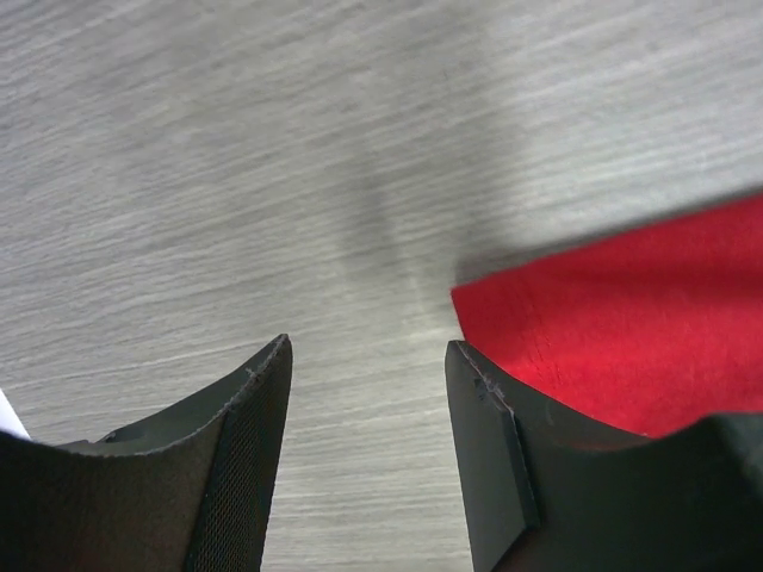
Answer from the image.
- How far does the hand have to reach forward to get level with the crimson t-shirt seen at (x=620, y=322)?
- About 0.015 metres along the axis.
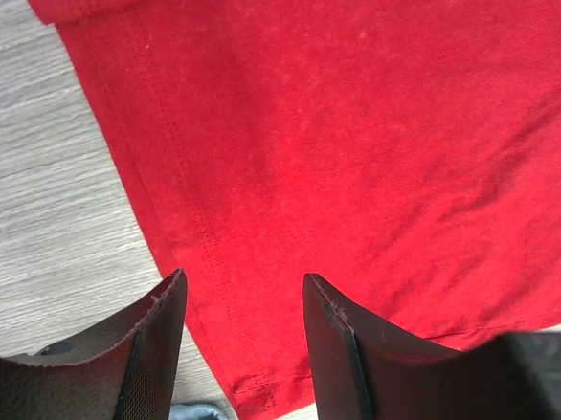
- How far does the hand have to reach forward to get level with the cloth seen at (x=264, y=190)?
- About 0.060 metres along the axis.
